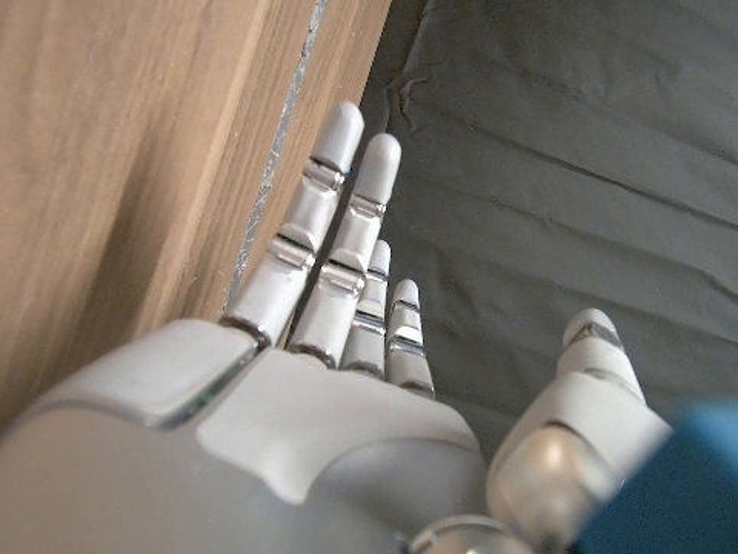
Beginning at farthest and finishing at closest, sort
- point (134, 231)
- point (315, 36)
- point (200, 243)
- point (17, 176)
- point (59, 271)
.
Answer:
1. point (315, 36)
2. point (200, 243)
3. point (134, 231)
4. point (59, 271)
5. point (17, 176)

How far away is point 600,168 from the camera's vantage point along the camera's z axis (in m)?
0.500

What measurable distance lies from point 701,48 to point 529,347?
19.57 inches

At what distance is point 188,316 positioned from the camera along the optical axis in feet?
0.736

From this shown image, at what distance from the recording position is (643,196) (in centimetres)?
49.5

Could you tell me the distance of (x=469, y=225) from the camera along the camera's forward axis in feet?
1.672

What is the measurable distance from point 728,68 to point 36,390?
827 mm

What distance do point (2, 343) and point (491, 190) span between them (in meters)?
0.515

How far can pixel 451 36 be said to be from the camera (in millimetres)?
530

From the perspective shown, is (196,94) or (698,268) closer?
(196,94)

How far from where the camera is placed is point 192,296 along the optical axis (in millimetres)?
222

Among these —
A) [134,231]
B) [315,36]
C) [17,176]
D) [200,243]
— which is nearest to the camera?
[17,176]

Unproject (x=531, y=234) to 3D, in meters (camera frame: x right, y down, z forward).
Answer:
(0.247, -0.059, 0.502)

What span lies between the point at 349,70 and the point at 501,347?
15.81 inches

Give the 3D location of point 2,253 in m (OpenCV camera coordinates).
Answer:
(-0.105, -0.006, 0.109)

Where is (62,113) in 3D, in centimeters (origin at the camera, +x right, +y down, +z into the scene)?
(-9.2, -4.5, 11.4)

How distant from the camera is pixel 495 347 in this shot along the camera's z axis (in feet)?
1.633

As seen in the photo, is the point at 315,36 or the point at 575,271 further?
the point at 575,271

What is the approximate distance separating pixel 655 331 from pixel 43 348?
0.658m

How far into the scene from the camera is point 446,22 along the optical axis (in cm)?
53.2

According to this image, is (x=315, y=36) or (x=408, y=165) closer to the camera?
(x=315, y=36)

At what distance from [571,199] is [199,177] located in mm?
507

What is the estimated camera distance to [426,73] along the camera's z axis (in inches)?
20.93
